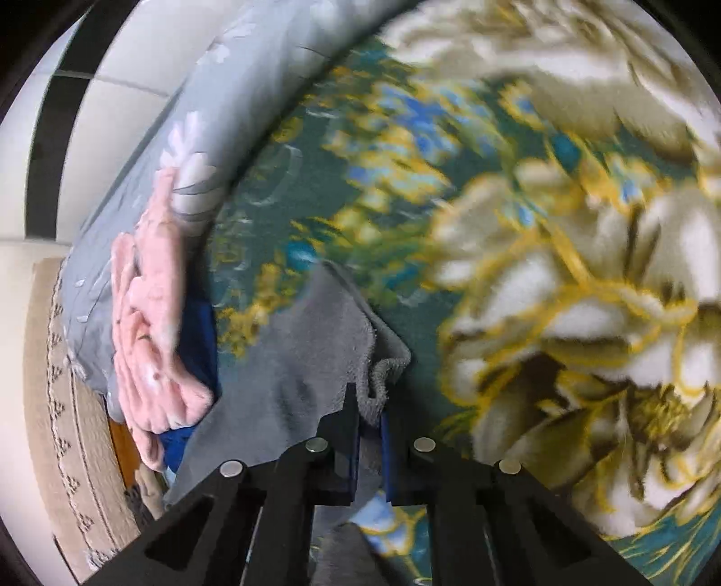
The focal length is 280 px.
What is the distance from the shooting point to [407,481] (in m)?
0.06

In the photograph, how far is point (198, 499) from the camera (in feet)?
0.16

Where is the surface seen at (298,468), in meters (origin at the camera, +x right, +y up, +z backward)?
(-0.017, -0.040, -0.063)

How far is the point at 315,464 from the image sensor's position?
0.07 metres

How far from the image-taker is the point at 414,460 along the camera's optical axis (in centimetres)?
6.9

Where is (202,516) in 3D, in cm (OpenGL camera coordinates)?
(-3.9, -4.8, -4.5)

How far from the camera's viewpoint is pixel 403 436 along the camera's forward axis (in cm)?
7.9

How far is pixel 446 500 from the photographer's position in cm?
5.1

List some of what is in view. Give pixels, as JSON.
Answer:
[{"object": "grey garment", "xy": [306, 360]}]

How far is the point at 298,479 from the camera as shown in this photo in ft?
0.19

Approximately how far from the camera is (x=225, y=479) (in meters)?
0.06
